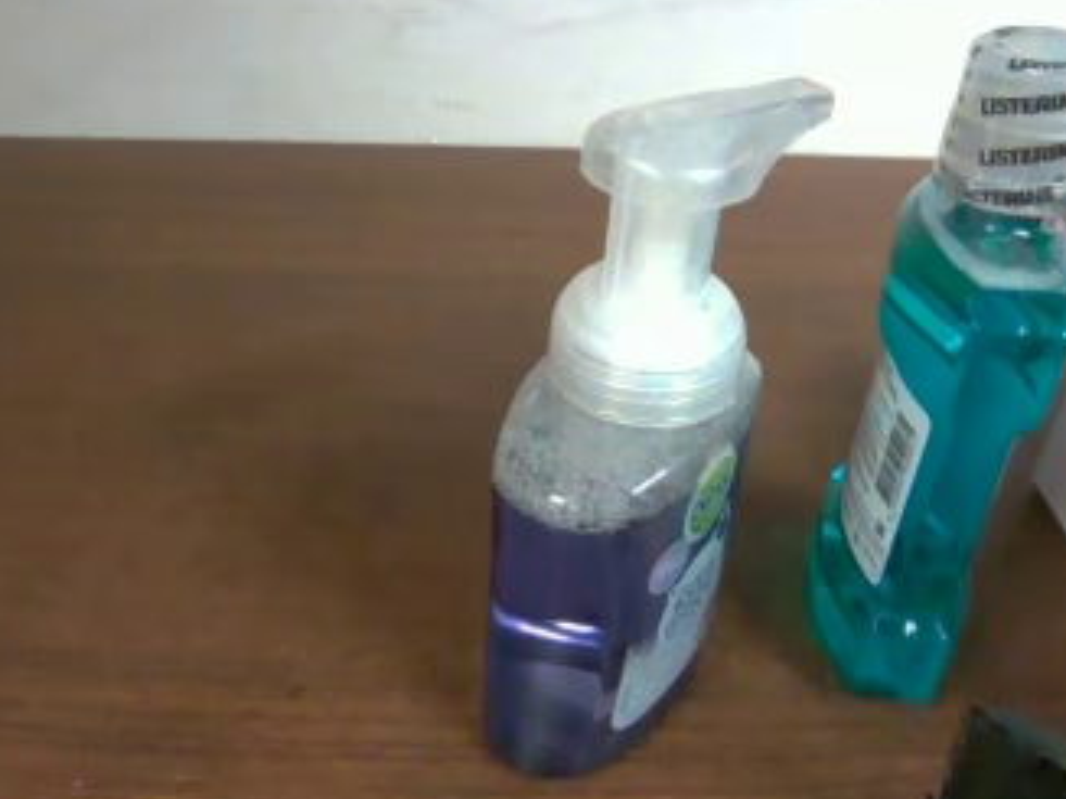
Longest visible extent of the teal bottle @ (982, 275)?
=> About 17.3 centimeters.
